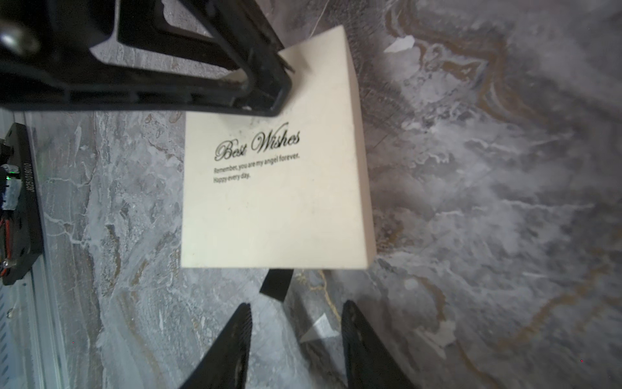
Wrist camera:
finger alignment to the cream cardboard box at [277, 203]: left: 9 mm, then up: 45 mm
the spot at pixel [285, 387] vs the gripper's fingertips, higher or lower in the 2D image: lower
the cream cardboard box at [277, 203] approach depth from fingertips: 14 mm
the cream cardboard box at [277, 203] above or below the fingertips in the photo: above
